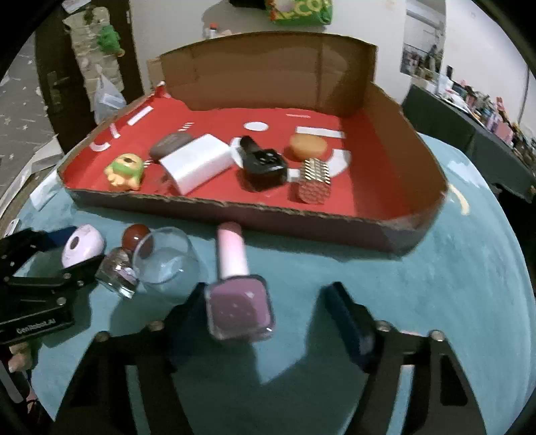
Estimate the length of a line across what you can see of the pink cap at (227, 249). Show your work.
Physical size ≈ 1.6 cm
Edges: (218, 251), (244, 247)
Size in the image = √((244 - 218)² + (251 - 247)²) = 26 px
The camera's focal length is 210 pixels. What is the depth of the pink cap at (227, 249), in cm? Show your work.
Depth = focal length × physical size / size in the image = 210 × 1.6 / 26 = 12.9 cm
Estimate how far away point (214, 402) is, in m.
0.080
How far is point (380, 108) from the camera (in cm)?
17.2
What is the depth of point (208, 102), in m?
0.304
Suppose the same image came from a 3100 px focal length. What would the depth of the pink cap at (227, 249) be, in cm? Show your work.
Depth = focal length × physical size / size in the image = 3100 × 1.6 / 26 = 190.8 cm
